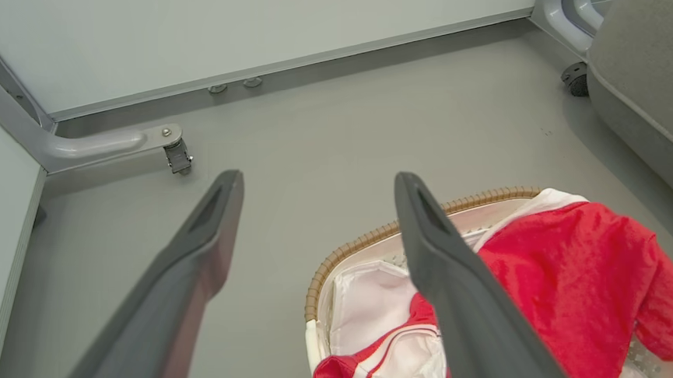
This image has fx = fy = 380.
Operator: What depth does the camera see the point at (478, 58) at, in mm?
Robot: Maybe 767 mm.
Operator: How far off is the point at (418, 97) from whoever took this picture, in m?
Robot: It's roughly 0.708 m from the lens.
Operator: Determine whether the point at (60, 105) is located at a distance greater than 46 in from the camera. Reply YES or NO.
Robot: NO
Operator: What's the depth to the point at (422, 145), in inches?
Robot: The camera is 25.1 in from the point at (422, 145).
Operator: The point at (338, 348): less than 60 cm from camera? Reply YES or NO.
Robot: YES
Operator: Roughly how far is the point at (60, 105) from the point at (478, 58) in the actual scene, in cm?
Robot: Estimated: 78.5 cm.
